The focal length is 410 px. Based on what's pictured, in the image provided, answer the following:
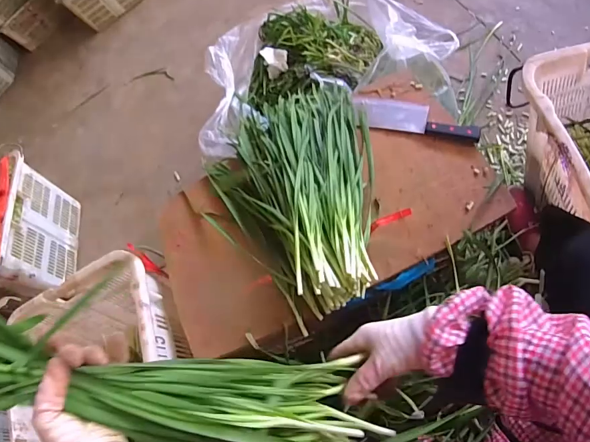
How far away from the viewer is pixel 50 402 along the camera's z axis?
10.55 inches

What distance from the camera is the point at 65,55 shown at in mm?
2284

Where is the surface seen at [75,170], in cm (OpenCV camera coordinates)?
(-97.4, -24.8, 165.5)

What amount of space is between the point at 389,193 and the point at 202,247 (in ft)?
1.177

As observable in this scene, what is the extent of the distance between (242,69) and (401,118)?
1.656 ft

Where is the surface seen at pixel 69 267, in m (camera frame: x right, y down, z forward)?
(-0.770, 0.147, 1.259)

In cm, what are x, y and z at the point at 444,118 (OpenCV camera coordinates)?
(27.4, -19.0, 69.9)

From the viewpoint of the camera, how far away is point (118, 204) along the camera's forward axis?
1404 mm

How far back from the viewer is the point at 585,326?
294 mm

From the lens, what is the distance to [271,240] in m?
0.696

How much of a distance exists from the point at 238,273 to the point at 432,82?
701 millimetres

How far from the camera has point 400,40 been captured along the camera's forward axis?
84.3 cm

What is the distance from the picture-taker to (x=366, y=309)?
74.5cm

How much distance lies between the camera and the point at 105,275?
765 millimetres

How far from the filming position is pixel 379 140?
73.6cm

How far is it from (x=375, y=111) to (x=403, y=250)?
28.2 centimetres
